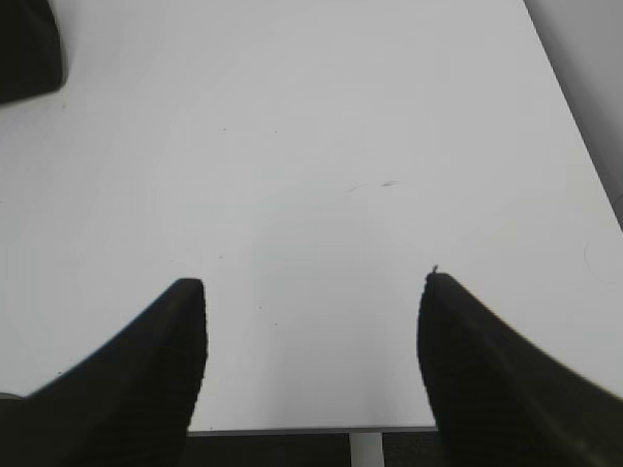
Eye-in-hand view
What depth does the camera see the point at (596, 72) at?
Roughly 45.0 centimetres.
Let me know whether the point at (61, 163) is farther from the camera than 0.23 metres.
yes
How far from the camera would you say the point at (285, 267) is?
I'd estimate 35.4 centimetres.
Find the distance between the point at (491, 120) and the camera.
Its depth is about 42.2 centimetres.
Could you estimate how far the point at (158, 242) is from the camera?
That's 36.1 centimetres.
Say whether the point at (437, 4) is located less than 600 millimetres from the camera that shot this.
yes
